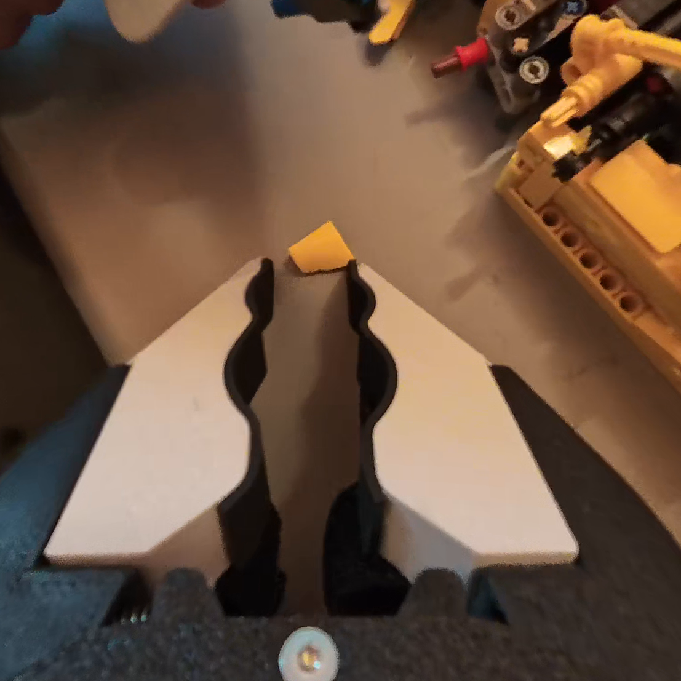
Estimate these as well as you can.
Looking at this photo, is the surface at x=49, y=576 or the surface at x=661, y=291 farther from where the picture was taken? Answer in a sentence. Of the surface at x=49, y=576 and the surface at x=661, y=291, the one farther from the camera is the surface at x=661, y=291.
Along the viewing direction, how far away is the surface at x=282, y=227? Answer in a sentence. As far as I can tell, the surface at x=282, y=227 is 15.7 centimeters from the camera.
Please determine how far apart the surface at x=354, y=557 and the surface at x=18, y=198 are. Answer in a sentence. The distance of the surface at x=354, y=557 from the surface at x=18, y=198 is about 16.1 centimeters.
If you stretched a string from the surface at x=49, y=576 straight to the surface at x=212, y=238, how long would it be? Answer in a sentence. The surface at x=49, y=576 and the surface at x=212, y=238 are 11.6 centimeters apart.
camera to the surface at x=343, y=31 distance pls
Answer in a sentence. The surface at x=343, y=31 lies at roughly 16.0 centimeters from the camera.
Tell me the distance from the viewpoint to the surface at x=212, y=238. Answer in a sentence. The z-distance from the camera to the surface at x=212, y=238 is 15.7 centimeters.
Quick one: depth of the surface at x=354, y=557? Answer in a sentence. Relative to the camera, the surface at x=354, y=557 sits at a depth of 14.9 centimeters.
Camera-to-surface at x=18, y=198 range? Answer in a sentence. The surface at x=18, y=198 appears at a camera distance of 16.2 centimeters.
